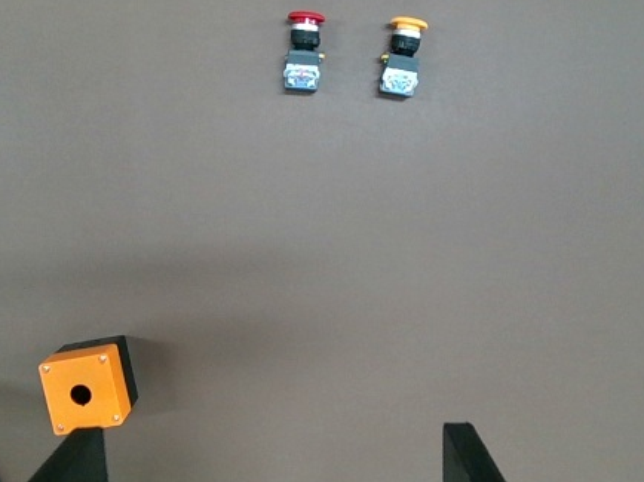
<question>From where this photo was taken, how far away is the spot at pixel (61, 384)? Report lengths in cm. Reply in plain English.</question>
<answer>The distance between the lens and the spot at pixel (61, 384) is 58.0 centimeters.</answer>
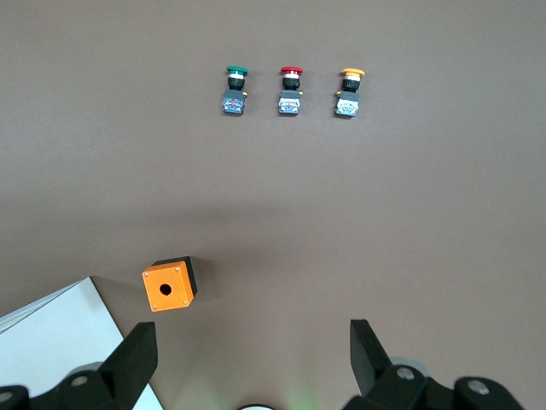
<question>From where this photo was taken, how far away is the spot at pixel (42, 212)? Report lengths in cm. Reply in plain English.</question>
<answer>The distance between the lens and the spot at pixel (42, 212) is 64.8 centimeters.</answer>
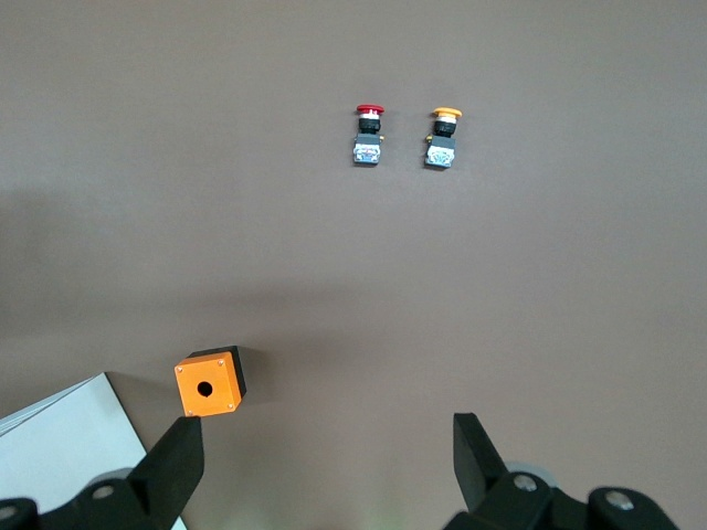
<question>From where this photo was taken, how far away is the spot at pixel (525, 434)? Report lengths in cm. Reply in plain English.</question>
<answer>The distance between the lens and the spot at pixel (525, 434) is 66.1 centimeters.</answer>
